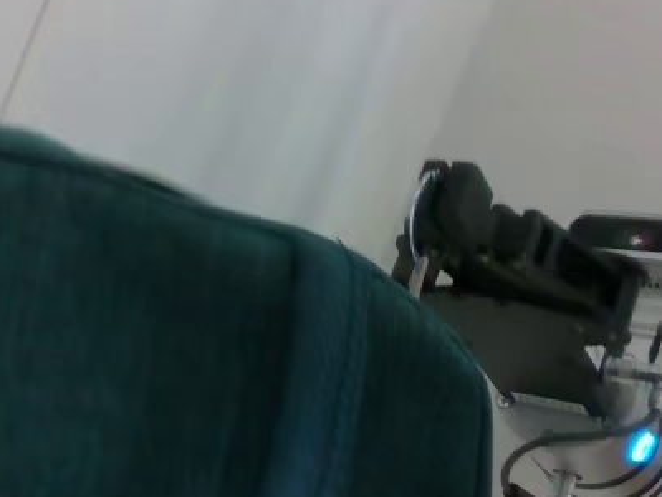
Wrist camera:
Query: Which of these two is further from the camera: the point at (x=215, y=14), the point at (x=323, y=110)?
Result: the point at (x=323, y=110)
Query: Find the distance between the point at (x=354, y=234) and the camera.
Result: 56.1 inches
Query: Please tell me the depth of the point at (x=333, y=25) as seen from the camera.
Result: 42.2 inches
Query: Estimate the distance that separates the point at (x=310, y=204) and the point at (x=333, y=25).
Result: 9.2 inches
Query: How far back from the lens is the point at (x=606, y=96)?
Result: 60.9 inches
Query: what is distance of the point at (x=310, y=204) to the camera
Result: 48.0 inches
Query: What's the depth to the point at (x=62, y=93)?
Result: 27.6 inches
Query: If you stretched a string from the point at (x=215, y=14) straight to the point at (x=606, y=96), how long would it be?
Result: 33.8 inches
